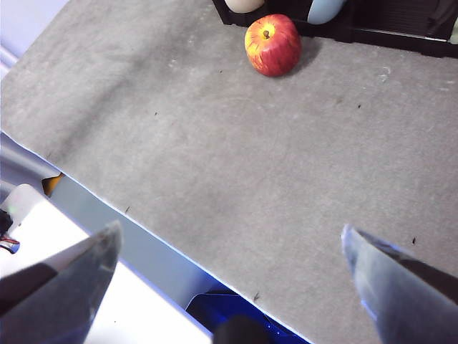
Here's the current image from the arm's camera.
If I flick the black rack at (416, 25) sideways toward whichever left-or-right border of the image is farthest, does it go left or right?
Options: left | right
left
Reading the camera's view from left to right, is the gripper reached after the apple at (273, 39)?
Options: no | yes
no
